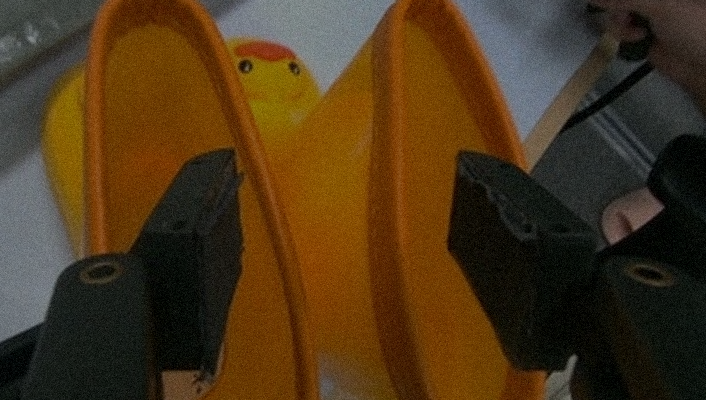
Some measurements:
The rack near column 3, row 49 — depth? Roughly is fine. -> 11 inches
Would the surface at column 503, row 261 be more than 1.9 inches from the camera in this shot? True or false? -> True
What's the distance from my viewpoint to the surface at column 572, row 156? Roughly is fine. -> 53 inches
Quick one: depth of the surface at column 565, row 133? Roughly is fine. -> 53 inches
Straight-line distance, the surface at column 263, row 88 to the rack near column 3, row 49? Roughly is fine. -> 6 inches
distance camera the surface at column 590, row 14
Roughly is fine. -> 19 inches
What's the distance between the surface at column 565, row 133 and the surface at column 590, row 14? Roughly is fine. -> 36 inches
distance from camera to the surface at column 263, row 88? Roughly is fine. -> 11 inches
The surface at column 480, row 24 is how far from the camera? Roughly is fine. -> 17 inches
